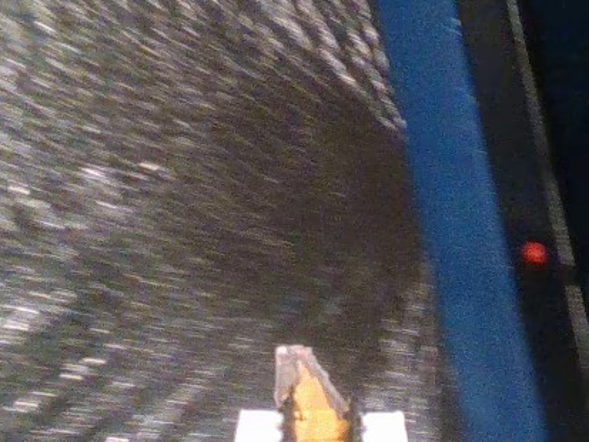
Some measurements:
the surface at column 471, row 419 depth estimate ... 17.3 inches.
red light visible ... Yes.
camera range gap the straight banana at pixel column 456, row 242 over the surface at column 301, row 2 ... No straight banana in view.
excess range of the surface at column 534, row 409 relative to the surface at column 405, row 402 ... 3.3 inches.
